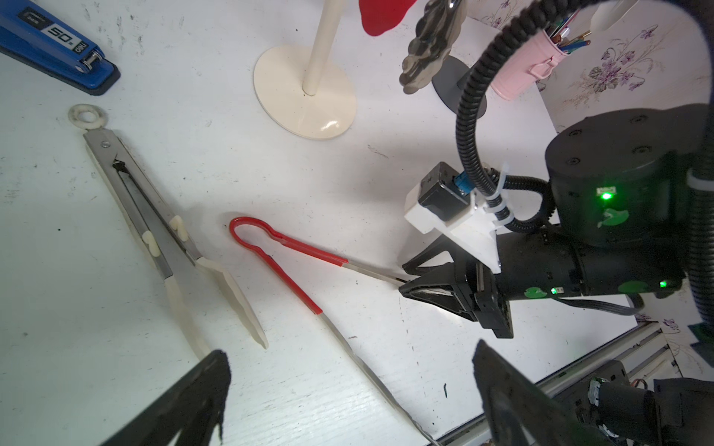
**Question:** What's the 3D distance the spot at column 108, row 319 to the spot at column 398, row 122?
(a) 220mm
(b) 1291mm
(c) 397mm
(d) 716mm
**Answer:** c

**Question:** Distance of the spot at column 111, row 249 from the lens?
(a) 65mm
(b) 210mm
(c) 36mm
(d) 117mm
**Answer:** b

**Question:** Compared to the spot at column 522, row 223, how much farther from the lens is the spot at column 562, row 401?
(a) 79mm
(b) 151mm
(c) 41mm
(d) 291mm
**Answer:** b

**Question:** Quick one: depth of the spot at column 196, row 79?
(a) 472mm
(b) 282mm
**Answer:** b

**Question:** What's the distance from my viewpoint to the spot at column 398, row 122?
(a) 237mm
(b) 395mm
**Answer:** b

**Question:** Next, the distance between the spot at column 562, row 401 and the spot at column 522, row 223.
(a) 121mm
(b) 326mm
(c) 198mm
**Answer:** b

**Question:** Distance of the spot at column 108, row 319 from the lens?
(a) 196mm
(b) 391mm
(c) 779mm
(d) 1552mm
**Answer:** a

